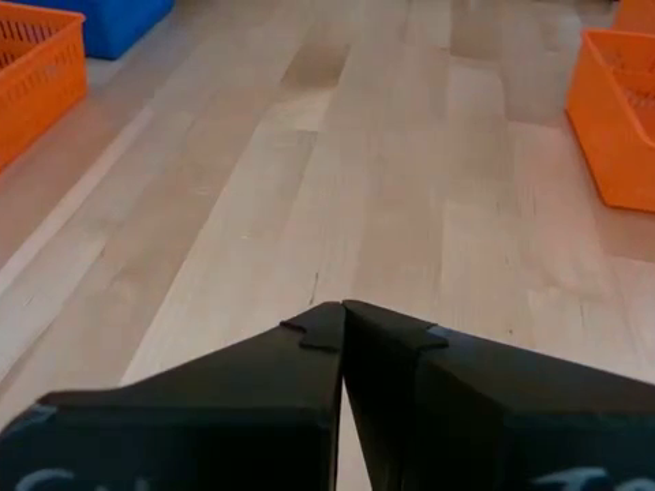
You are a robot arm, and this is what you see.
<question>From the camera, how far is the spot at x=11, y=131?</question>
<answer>It's roughly 27.4 cm from the lens.</answer>
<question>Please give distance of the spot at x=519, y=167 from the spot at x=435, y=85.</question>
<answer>Close to 11.5 cm.</answer>
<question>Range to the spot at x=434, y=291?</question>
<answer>It's about 24.1 cm away.</answer>
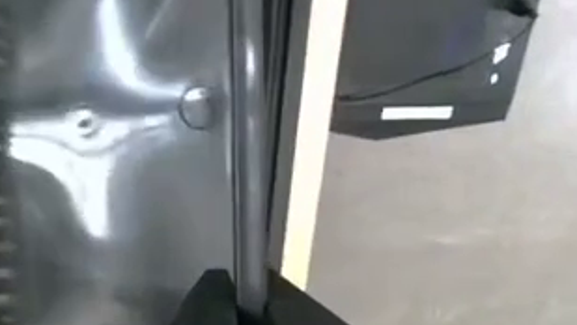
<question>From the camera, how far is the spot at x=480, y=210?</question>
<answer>It's roughly 119.6 cm from the lens.</answer>
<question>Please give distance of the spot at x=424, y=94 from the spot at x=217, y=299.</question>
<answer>Close to 56.9 cm.</answer>
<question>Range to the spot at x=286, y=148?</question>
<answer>It's about 23.5 cm away.</answer>
